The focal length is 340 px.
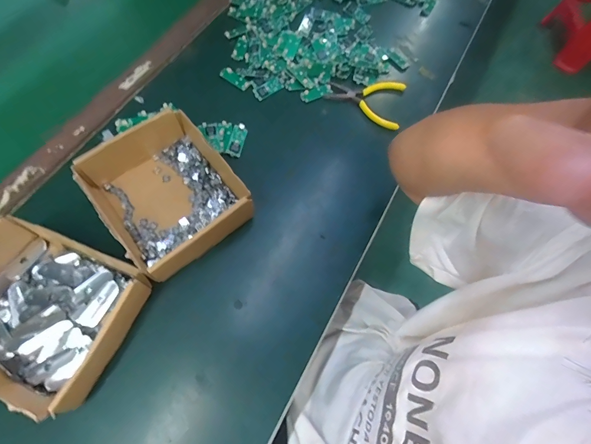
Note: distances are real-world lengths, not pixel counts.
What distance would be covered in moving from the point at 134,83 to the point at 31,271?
0.968 ft

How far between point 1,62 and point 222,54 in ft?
1.097

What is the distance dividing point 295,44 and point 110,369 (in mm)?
507

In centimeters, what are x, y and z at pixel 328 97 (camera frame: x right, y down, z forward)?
(5.0, -18.9, 51.2)

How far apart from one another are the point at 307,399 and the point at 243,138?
36.5 centimetres

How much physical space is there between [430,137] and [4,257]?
1.458ft

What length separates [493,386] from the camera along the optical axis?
0.232m

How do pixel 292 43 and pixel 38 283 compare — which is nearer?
pixel 38 283

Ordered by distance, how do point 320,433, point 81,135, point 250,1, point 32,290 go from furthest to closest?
point 250,1 → point 81,135 → point 320,433 → point 32,290

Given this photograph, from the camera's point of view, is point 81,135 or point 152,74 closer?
point 81,135

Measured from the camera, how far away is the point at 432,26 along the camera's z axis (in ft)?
1.885

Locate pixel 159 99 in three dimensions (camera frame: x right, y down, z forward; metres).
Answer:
(-0.198, -0.179, 0.491)

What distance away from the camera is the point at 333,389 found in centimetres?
42.4

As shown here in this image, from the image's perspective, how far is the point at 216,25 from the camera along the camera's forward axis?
55.6 centimetres

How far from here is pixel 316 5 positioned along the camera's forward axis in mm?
586

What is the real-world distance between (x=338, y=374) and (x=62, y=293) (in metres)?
0.338

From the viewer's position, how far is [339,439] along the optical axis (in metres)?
0.393

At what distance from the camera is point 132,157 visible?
1.420 feet

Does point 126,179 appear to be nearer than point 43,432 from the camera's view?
No

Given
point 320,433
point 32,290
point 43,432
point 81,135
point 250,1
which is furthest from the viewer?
point 250,1

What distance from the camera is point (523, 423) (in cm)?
20.8

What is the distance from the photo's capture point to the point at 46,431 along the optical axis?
12.59 inches

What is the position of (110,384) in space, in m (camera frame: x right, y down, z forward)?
(-0.187, 0.164, 0.341)
